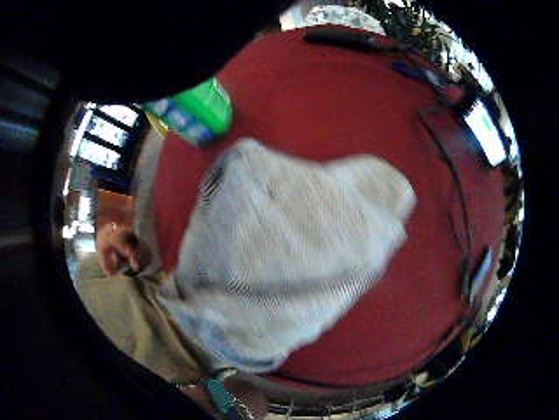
> Length of the straight line joining point 348,140 and point 296,98? (in centimeters)
That's roughly 9.3 cm.
> is point 296,98 further away than 7 cm from cam
yes
> depth from camera for point 393,286
(in centimeters)
Roughly 8.1 cm from the viewpoint.
> point 371,301 or point 348,140 nearer to camera
point 371,301
> Is point 385,284 more remote from the camera than point 313,95?
no
